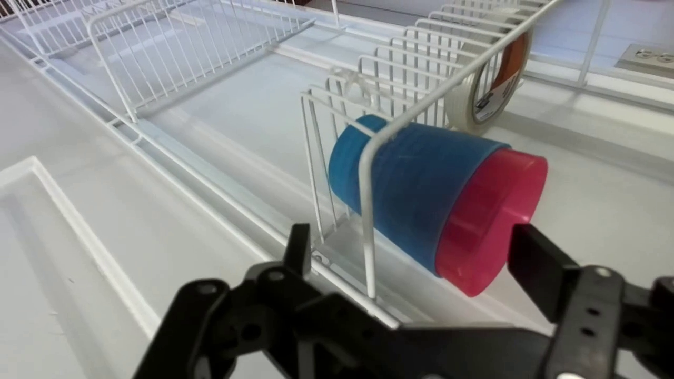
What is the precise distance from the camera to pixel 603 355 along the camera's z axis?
0.249ft

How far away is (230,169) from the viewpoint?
0.360 m

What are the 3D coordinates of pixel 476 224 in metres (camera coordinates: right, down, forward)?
(0.061, 0.014, 0.171)

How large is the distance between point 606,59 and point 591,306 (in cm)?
96.9

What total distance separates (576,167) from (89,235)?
0.395 metres

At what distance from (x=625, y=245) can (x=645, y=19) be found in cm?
87.9

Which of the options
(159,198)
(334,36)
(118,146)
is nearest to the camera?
(159,198)

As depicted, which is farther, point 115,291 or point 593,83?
point 593,83

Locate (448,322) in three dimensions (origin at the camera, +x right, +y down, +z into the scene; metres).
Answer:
(0.063, 0.077, 0.226)

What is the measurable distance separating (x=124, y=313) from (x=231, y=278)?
75mm

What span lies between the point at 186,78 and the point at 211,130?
0.140 meters

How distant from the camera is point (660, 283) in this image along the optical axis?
111 mm

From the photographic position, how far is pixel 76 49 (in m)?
0.650

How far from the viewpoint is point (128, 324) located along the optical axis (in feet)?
0.845

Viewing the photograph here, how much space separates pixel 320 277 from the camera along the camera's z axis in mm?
259

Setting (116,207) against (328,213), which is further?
(116,207)

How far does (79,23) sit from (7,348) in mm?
700

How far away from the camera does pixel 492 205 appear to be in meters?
0.170

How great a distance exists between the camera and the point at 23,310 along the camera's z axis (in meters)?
0.278

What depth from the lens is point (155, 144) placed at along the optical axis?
1.206 feet

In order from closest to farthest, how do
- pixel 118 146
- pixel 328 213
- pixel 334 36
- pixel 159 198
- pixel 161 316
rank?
pixel 161 316, pixel 328 213, pixel 159 198, pixel 118 146, pixel 334 36

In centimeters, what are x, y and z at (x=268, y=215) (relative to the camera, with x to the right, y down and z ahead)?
(-5.7, 1.9, 30.8)

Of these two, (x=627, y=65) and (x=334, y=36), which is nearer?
(x=334, y=36)
